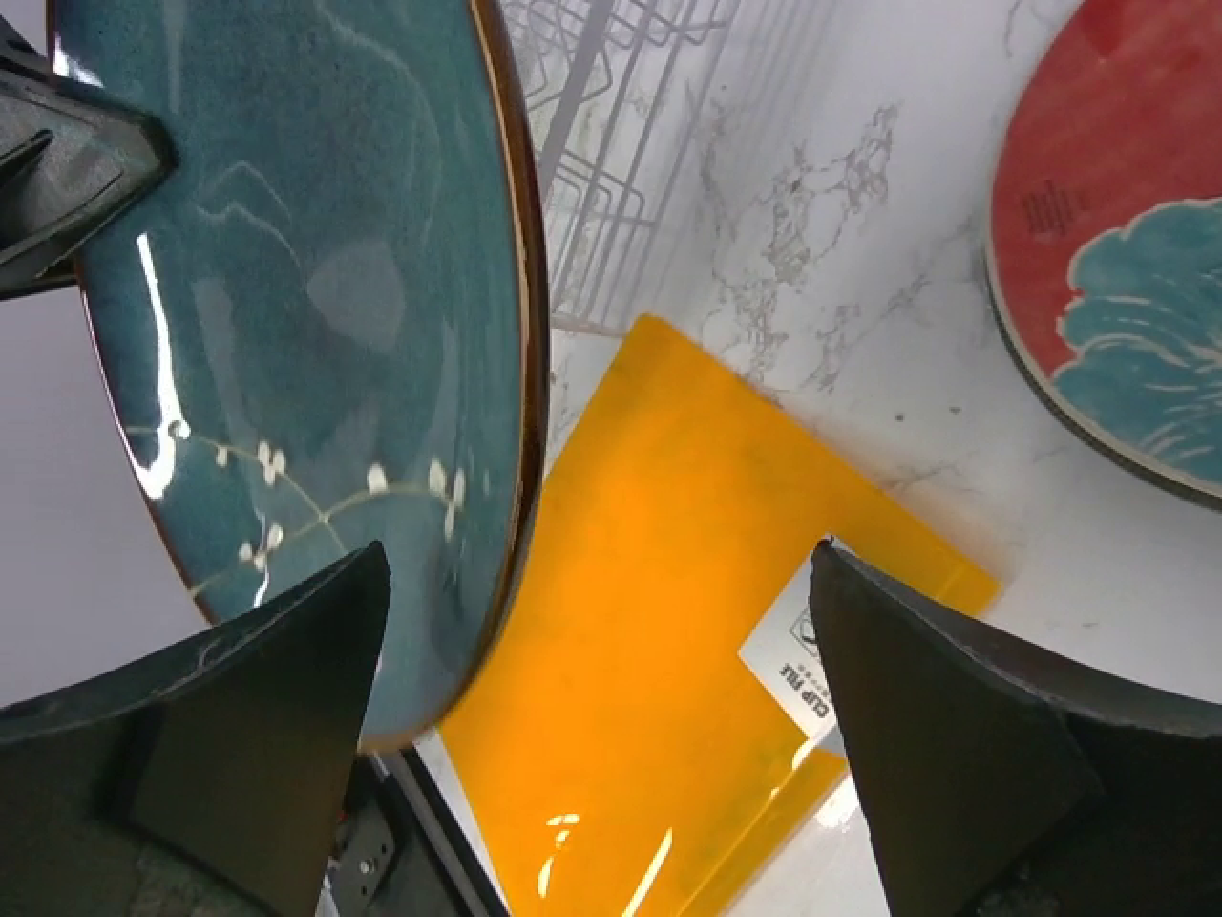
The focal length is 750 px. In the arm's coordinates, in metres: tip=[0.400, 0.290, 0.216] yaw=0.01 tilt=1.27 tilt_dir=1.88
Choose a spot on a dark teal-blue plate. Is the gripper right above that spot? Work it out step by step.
Dark teal-blue plate: at (384, 419)
Spot straight below the gripper: (597, 564)
Error right in the picture ~ -0.013 m
Error up in the picture ~ 0.023 m
Picture right, in the arm's axes = (cos(yaw), sin(yaw)) = (cos(0.01), sin(0.01)) = (1.000, 0.010)
Picture up, in the arm's axes = (-sin(yaw), cos(yaw)) = (-0.010, 1.000)
Move = error right * picture right + error up * picture up = -0.013 * (1.000, 0.010) + 0.023 * (-0.010, 1.000) = (-0.013, 0.023) m
Goal = tip + move = (0.400, 0.290) + (-0.013, 0.023) = (0.387, 0.313) m
Length of the move = sqrt((-0.013)**2 + 0.023**2) = 0.026 m
Lined up (within 0.02 m)? 0.026 >= 0.02, so no
